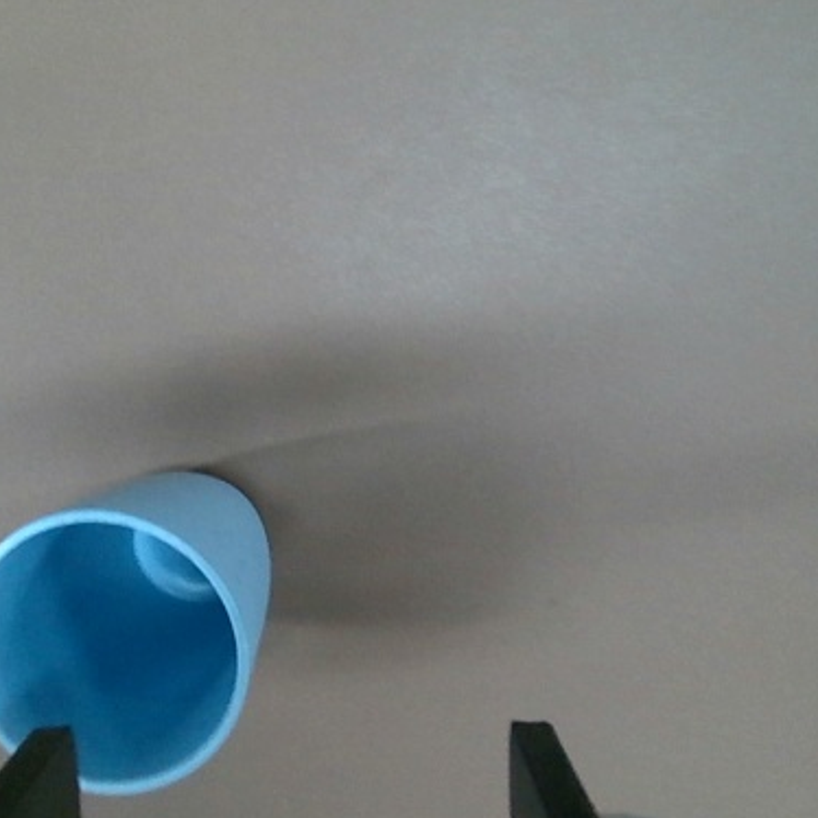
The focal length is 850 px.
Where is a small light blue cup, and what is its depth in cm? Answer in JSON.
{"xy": [112, 622], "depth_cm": 30.5}
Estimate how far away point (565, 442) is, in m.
0.309
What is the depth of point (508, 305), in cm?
30.1
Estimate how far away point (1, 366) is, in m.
0.318
